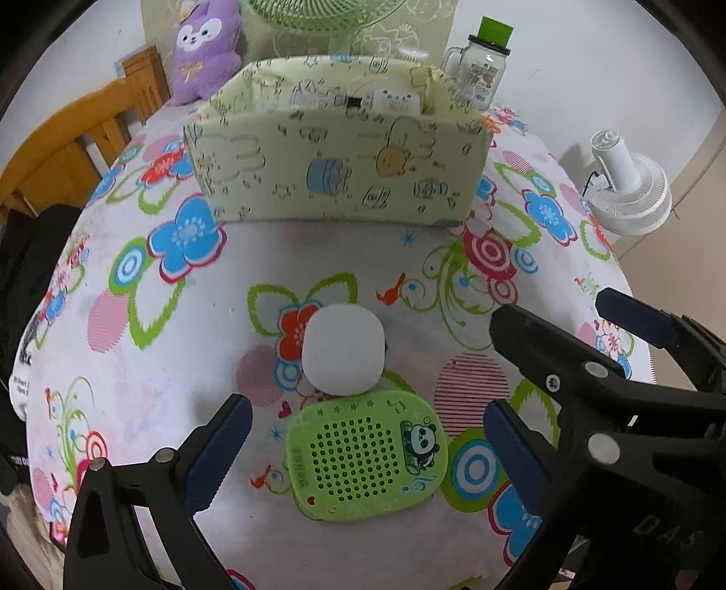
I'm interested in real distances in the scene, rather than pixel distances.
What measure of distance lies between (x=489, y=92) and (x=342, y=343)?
0.47m

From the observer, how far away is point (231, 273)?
7.25 inches

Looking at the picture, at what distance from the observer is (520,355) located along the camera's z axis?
3.11 inches

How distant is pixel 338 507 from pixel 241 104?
11.94 inches

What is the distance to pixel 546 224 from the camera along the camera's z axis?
9.78 inches

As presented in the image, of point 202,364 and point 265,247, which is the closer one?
point 202,364

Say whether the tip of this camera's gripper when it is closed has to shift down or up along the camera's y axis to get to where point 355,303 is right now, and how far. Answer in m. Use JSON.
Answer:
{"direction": "up", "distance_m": 0.044}

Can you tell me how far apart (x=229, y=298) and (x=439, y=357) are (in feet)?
0.48

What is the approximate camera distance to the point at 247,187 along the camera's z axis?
16.5 centimetres

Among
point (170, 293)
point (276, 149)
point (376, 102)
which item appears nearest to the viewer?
point (276, 149)

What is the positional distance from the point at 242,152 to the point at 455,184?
5.55 inches

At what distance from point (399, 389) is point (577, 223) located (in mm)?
313

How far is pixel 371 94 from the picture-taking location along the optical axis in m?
0.21

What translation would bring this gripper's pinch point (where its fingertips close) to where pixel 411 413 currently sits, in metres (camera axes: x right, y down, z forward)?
(0.026, 0.021, 0.022)

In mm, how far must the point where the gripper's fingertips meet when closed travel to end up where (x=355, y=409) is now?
27

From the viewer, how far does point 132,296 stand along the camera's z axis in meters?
0.17

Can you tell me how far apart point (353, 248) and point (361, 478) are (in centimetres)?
15.5

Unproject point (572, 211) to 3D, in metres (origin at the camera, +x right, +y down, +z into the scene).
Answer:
(0.274, -0.139, 0.274)

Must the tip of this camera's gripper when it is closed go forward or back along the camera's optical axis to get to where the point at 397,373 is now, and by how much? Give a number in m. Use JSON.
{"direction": "forward", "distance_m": 0.039}

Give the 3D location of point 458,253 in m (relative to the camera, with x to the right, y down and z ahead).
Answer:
(0.075, -0.051, 0.213)

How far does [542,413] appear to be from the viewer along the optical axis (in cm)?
16.6

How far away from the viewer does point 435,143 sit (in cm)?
13.9

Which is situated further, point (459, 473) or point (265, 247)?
point (265, 247)

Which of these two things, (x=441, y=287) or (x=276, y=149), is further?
(x=441, y=287)

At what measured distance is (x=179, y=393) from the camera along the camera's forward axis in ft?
0.48

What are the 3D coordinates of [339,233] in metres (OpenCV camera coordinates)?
(-0.021, -0.064, 0.207)

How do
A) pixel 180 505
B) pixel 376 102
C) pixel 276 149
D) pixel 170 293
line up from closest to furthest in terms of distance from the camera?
pixel 180 505
pixel 276 149
pixel 170 293
pixel 376 102
